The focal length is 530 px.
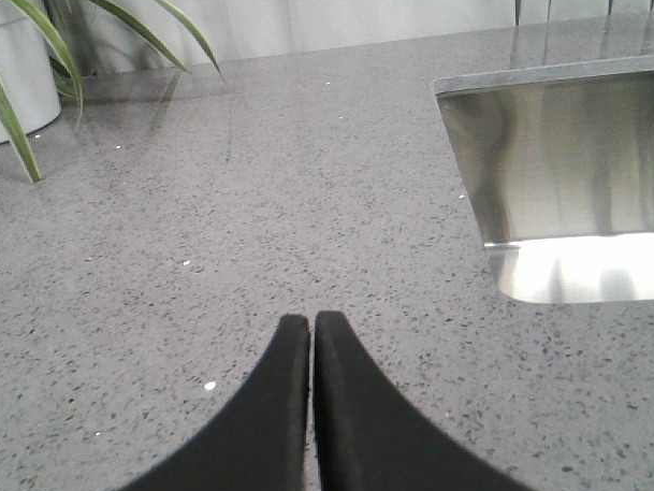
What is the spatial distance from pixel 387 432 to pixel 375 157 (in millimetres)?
336

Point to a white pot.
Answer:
[9,85]

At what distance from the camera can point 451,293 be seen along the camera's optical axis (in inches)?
10.07

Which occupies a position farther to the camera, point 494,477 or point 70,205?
point 70,205

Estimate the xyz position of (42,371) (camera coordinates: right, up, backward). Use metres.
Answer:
(-0.131, -0.058, -0.244)

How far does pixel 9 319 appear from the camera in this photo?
0.917ft

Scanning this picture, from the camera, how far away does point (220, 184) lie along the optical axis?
388mm

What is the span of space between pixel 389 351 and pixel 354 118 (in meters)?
0.287

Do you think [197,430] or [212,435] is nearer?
[212,435]

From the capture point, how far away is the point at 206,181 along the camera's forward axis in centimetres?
39.6

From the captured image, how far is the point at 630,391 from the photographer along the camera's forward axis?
199mm

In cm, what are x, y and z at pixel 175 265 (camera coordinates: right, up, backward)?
(-8.8, -1.2, -30.4)

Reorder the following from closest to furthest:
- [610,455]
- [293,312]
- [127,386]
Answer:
[610,455]
[127,386]
[293,312]

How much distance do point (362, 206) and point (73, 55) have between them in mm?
575

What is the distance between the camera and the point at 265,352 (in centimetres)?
9.9

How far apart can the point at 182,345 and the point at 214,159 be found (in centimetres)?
21.7

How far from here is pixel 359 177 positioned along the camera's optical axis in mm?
372

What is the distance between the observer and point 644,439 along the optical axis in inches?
7.19
